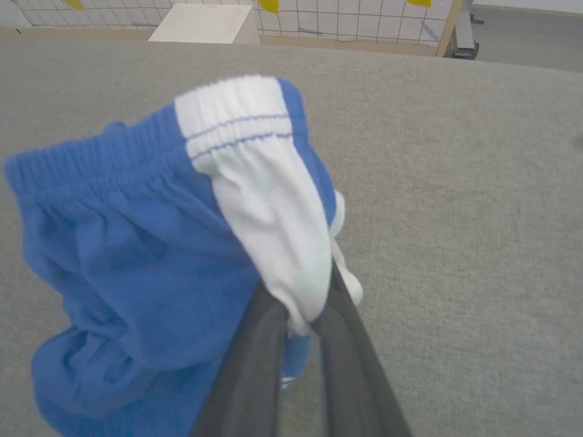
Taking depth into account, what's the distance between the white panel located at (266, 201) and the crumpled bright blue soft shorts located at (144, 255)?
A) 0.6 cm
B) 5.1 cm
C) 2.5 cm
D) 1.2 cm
B)
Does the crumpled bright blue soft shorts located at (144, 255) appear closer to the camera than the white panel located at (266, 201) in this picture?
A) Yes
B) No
B)
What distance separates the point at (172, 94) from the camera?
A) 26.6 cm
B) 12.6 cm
A)
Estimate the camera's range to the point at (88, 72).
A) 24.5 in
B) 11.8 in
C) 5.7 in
B)
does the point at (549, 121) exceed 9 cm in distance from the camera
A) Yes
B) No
A)
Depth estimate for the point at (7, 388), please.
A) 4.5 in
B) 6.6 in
B)
